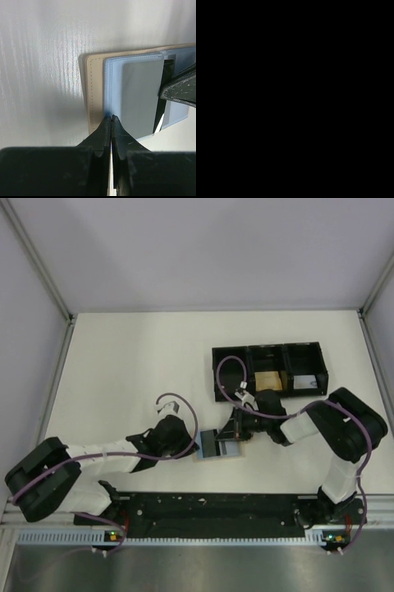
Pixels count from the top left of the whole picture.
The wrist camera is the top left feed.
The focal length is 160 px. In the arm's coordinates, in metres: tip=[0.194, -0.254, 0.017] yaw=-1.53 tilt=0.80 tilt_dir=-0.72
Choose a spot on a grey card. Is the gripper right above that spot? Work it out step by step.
Grey card: at (141, 95)
Where the gripper would land: (107, 117)
Offset right in the image ≈ 0.032 m
Offset up in the image ≈ 0.020 m
Image right, in the arm's axes = (cos(yaw), sin(yaw)) = (cos(-1.53), sin(-1.53)) = (0.041, -0.999)
Image up, in the arm's axes = (-sin(yaw), cos(yaw)) = (0.999, 0.041)
Move = offset right * image right + offset up * image up = 0.032 * (0.041, -0.999) + 0.020 * (0.999, 0.041) = (0.021, -0.031) m
Target = tip + move = (0.194, -0.254) + (0.021, -0.031) = (0.215, -0.285) m
Length of the move = sqrt(0.021^2 + (-0.031)^2) = 0.037 m
Lined up (within 0.02 m)? 0.037 >= 0.02, so no
